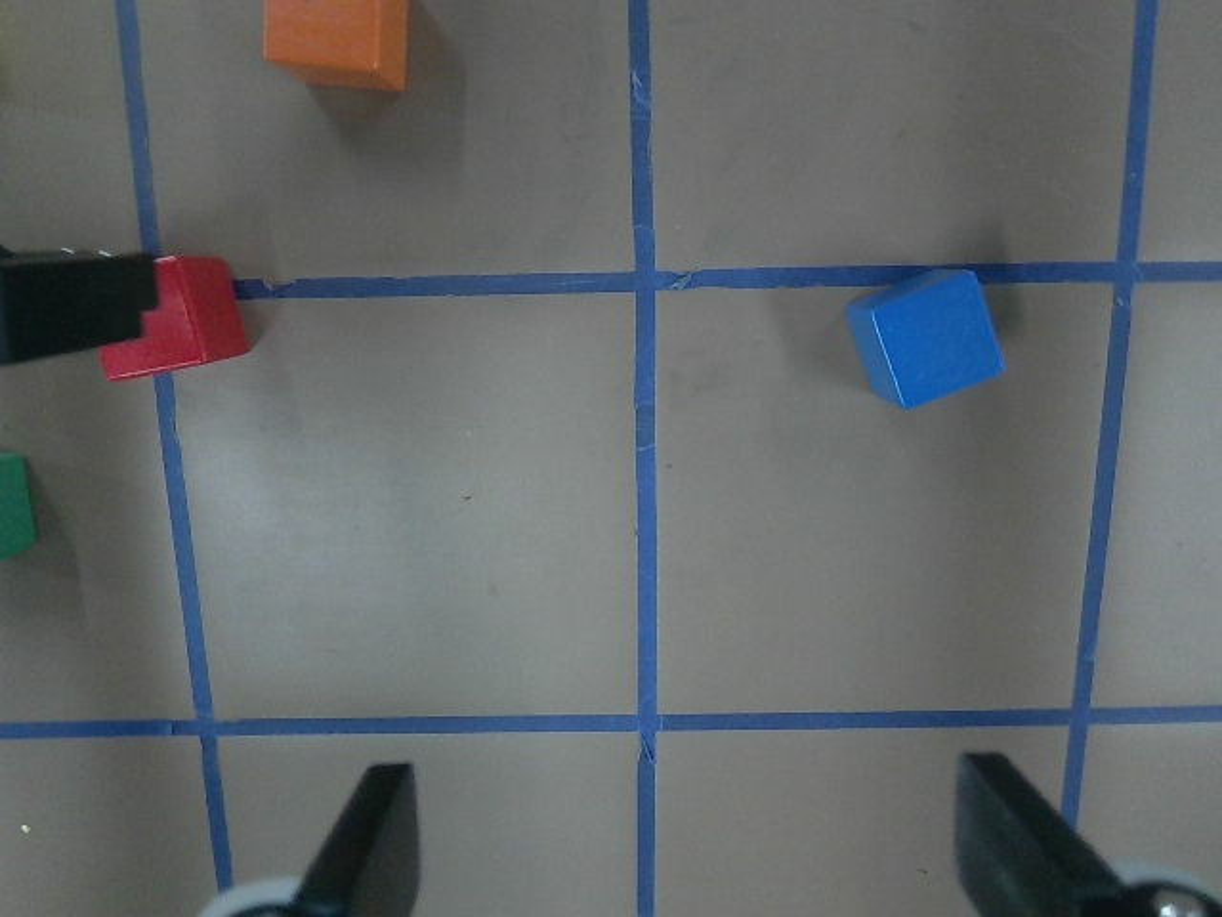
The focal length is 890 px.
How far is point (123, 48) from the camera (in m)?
0.419
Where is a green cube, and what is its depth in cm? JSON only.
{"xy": [20, 533], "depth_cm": 45.2}
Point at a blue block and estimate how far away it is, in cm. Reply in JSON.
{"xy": [923, 333], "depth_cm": 39.0}
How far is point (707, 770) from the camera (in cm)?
49.1
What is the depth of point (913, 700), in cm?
48.1
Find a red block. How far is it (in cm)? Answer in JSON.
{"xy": [193, 329], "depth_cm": 39.4}
